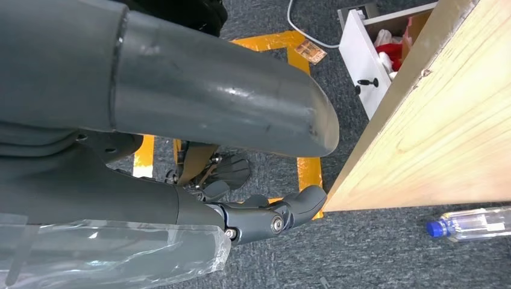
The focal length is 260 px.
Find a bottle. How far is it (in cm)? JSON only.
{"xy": [478, 224], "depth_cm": 50.4}
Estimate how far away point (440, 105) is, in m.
0.121
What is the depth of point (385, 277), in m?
0.532
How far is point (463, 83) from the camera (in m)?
0.104
